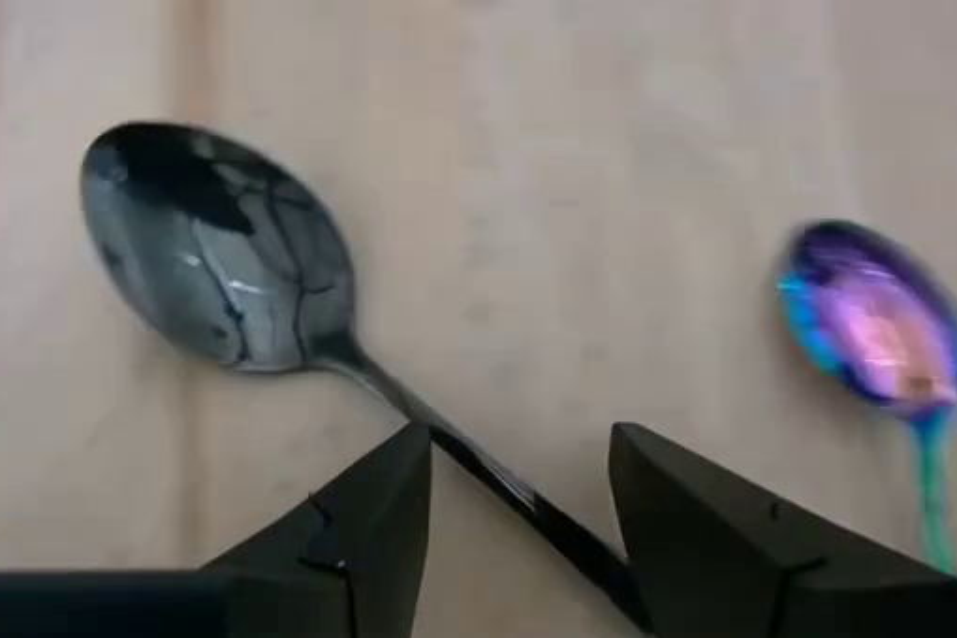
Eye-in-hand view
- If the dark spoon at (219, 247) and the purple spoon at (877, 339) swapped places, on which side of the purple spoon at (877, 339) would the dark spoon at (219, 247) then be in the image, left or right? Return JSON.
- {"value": "right"}
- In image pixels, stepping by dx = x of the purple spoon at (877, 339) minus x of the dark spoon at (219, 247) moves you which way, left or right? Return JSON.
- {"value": "right"}
